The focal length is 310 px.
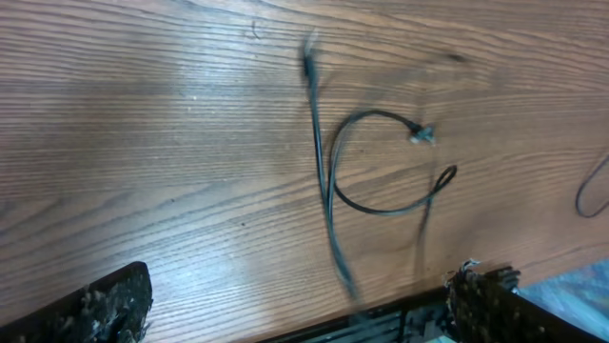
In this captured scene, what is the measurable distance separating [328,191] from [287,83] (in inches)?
4.97

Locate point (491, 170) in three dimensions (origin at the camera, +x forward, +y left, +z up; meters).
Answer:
(0.444, -0.269, 0.003)

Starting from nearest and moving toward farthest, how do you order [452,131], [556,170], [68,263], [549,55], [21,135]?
1. [21,135]
2. [68,263]
3. [452,131]
4. [549,55]
5. [556,170]

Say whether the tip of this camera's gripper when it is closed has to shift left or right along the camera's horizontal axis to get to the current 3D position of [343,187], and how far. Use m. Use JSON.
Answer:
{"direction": "right", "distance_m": 0.045}

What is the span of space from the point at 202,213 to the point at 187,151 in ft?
0.208

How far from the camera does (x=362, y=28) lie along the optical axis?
308 mm

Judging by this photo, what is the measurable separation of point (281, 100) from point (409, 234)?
25.5 centimetres

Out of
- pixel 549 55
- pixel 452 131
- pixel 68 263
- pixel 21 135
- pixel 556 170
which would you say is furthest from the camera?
pixel 556 170

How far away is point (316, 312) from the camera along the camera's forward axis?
1.286 ft

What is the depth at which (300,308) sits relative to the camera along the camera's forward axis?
0.380 metres

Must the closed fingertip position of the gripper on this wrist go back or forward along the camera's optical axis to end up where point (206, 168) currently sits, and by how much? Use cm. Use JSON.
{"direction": "forward", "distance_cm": 19.3}

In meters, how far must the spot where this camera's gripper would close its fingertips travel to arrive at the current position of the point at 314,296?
0.313

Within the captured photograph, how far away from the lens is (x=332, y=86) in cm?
31.3

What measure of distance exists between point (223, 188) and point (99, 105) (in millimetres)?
122

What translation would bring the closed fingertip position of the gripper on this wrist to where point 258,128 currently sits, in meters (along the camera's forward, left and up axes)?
(0.201, 0.044, 0.075)

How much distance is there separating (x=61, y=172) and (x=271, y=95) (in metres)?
0.185

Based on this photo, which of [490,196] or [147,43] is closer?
[147,43]

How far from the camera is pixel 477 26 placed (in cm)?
36.2

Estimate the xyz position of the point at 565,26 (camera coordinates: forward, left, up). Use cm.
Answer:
(41.9, -35.6, 19.9)

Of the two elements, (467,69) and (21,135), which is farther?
(467,69)

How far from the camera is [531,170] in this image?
48.1 centimetres

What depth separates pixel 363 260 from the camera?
0.398 metres

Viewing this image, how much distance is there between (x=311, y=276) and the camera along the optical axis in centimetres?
37.3

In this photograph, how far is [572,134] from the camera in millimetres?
497

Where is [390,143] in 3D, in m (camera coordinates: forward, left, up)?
(0.362, -0.099, 0.033)

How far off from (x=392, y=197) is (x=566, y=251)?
0.471m

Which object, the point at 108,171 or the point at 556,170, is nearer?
the point at 108,171
